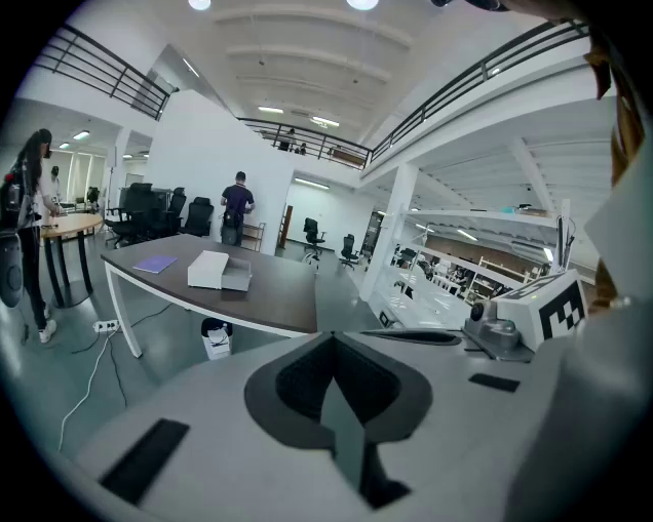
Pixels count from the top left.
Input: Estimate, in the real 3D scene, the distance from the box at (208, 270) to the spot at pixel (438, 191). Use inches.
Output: My estimate is 156.8in.
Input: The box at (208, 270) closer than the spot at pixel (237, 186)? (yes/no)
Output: yes
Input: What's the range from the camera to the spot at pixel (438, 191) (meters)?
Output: Approximately 2.748m.
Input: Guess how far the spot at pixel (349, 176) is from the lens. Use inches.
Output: 174.7in.
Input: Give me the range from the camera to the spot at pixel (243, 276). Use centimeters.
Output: It's 76.9cm away.
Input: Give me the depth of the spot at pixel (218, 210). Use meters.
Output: I'd say 2.737m.
